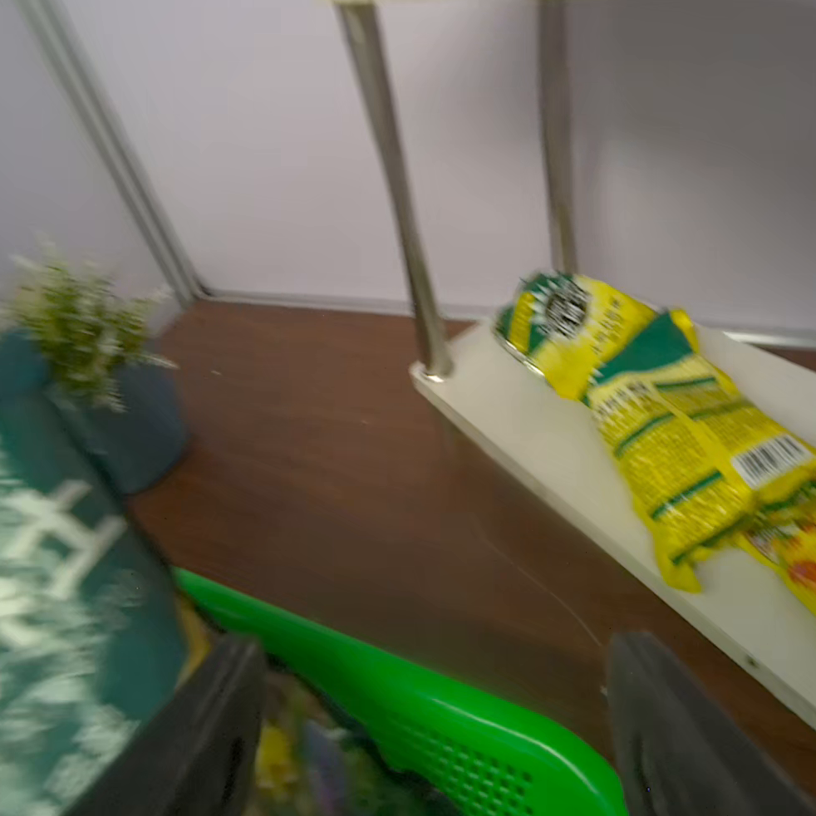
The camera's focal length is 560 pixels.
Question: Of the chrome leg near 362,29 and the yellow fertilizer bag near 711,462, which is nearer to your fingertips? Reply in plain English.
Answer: The yellow fertilizer bag sits closer.

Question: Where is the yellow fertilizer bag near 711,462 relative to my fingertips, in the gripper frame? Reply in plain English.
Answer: Move the gripper 17.1 centimeters to the right, 10.4 centimeters down and 19.1 centimeters forward.

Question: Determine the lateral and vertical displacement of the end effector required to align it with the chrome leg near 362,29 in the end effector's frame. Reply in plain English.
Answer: The in-plane displacement from the gripper axis to the chrome leg near 362,29 amounts to 2.5 centimeters to the left and 9.8 centimeters up.

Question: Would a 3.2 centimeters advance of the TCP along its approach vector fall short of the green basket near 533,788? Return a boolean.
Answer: true

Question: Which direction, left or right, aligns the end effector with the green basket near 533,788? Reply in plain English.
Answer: Right, I think.

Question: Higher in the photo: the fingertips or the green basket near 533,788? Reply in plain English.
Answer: In the photo, the fingertips appear higher than the green basket near 533,788.

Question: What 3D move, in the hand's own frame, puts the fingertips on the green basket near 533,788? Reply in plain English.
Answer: The fingertips will meet the green basket near 533,788 after a gripper-frame move of 5.2 centimeters to the right, 16.1 centimeters down and 6.6 centimeters forward.

